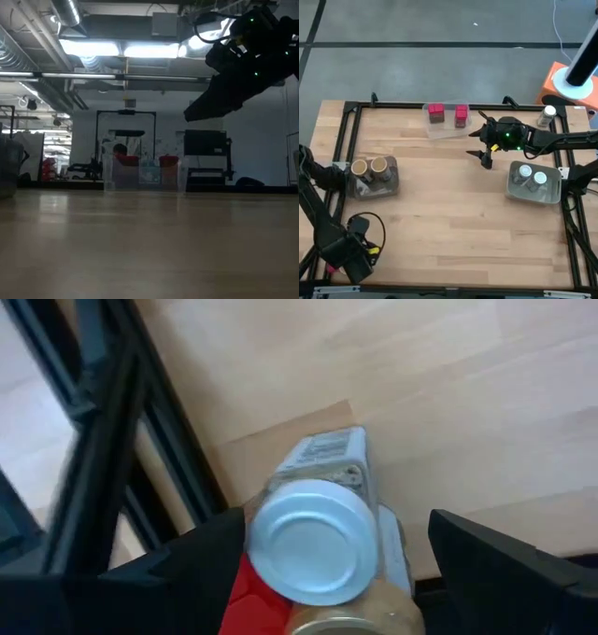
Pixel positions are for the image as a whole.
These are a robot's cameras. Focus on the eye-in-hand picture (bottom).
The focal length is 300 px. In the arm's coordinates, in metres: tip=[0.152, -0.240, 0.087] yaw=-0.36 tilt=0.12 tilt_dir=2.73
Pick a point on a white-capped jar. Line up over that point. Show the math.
White-capped jar: pixel (312, 536)
Where the gripper would land: (329, 522)
Offset right in the picture ≈ -0.006 m
Offset up in the picture ≈ -0.002 m
Picture right, in the arm's axes = (cos(yaw), sin(yaw)) = (cos(-0.36), sin(-0.36)) = (0.936, -0.352)
Picture up, in the arm's axes = (-sin(yaw), cos(yaw)) = (0.352, 0.936)
Move = offset right × picture right + offset up × picture up = -0.006 × (0.936, -0.352) + (-0.002) × (0.352, 0.936) = (-0.006, 0.000) m
Goal = tip + move = (0.152, -0.240) + (-0.006, 0.000) = (0.146, -0.240) m
Distance to move = √((-0.006)² + 0.000²) = 0.006 m
Lined up to begin with (within 0.02 m)? 0.006 < 0.02, so yes
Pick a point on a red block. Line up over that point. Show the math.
Red block: pixel (252, 602)
Where the gripper would land: (329, 522)
Offset right in the picture ≈ -0.037 m
Offset up in the picture ≈ -0.057 m
Picture right, in the arm's axes = (cos(yaw), sin(yaw)) = (cos(-0.36), sin(-0.36)) = (0.936, -0.352)
Picture up, in the arm's axes = (-sin(yaw), cos(yaw)) = (0.352, 0.936)
Move = offset right × picture right + offset up × picture up = -0.037 × (0.936, -0.352) + (-0.057) × (0.352, 0.936) = (-0.055, -0.040) m
Goal = tip + move = (0.152, -0.240) + (-0.055, -0.040) = (0.097, -0.280) m
Distance to move = √((-0.055)² + (-0.040)²) = 0.068 m
Lined up to begin with (within 0.02 m)? 0.068 ≥ 0.02, so no
